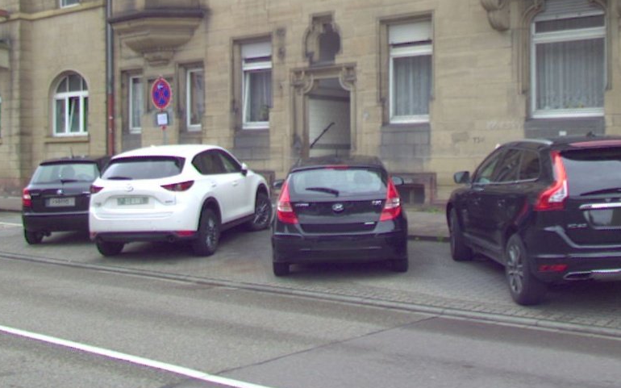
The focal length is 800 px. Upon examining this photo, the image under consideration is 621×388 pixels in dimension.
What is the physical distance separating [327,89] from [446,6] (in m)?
4.20

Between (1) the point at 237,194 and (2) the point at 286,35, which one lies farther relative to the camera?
(2) the point at 286,35

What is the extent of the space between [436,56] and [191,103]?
24.7ft

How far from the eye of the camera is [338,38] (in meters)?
19.1

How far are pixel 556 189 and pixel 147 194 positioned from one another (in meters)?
6.05

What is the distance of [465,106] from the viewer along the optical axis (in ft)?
50.2

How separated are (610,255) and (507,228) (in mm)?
1272

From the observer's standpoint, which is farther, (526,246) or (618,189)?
(526,246)

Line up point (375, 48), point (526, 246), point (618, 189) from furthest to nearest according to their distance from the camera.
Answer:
point (375, 48) → point (526, 246) → point (618, 189)

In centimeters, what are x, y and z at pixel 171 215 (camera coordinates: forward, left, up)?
(1157, 200, -29)

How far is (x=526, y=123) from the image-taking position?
14611 millimetres

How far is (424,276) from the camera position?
10277mm

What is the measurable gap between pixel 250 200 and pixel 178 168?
98.3 inches

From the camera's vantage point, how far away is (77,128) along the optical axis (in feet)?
76.1

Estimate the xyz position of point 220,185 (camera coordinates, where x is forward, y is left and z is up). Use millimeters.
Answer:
(12829, 1440, 128)

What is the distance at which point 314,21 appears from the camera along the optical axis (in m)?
17.6

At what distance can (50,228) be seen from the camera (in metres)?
13.6

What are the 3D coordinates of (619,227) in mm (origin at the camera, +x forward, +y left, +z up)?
(7589, -2874, -289)

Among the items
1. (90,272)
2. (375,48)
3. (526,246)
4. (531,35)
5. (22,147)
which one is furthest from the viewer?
(22,147)

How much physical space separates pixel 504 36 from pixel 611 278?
8.13 m

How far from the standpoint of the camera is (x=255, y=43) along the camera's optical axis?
61.8ft

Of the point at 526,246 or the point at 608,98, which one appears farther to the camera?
the point at 608,98

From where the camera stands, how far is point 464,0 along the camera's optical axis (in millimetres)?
15215
